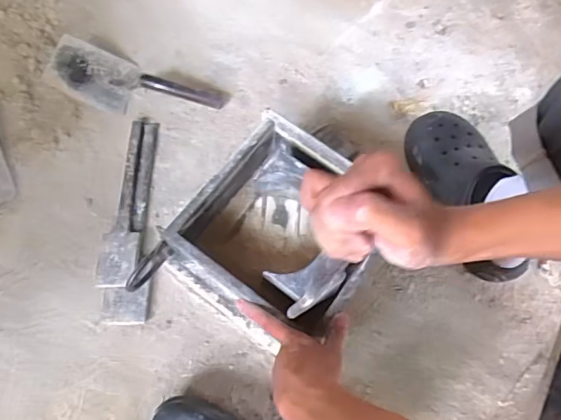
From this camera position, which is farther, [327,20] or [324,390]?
[327,20]

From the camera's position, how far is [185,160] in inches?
30.43

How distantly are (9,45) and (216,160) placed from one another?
0.421 m

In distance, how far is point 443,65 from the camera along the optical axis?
2.808ft

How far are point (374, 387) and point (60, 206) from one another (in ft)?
1.768

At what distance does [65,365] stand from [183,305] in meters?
0.175

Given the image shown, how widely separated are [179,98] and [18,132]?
0.268 meters

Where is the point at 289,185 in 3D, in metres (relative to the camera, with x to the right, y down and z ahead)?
(0.013, -0.033, 0.657)

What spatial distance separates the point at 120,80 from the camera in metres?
0.819

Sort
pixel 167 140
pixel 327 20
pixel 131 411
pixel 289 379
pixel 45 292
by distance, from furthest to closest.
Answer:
pixel 327 20, pixel 167 140, pixel 45 292, pixel 131 411, pixel 289 379

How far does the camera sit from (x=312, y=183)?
369 millimetres

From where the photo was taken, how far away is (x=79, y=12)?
0.885 meters

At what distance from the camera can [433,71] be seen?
0.849 metres

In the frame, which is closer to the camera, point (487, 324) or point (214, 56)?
point (487, 324)

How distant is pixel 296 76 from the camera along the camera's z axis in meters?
0.831

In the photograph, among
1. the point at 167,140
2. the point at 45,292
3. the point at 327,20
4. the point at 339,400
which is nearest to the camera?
the point at 339,400

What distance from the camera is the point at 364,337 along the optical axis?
0.679 m

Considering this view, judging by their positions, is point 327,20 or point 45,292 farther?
point 327,20

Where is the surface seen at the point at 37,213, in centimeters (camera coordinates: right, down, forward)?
(-37.6, 0.6, 74.2)

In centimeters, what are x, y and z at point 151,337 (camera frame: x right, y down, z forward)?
(-18.0, 17.8, 66.7)

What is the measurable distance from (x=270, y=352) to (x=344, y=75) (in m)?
0.480

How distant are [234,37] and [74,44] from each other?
27.0 centimetres

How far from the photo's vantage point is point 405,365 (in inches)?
25.98
